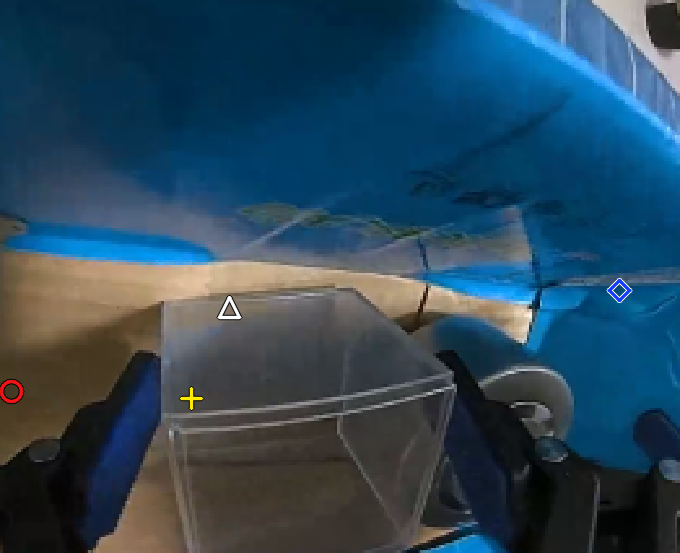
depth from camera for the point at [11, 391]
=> 11.4 cm
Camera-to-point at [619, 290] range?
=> 16.2 cm
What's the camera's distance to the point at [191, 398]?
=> 9.4 cm
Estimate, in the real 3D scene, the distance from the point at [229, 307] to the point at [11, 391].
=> 7.8 cm
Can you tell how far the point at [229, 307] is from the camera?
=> 13.0 cm
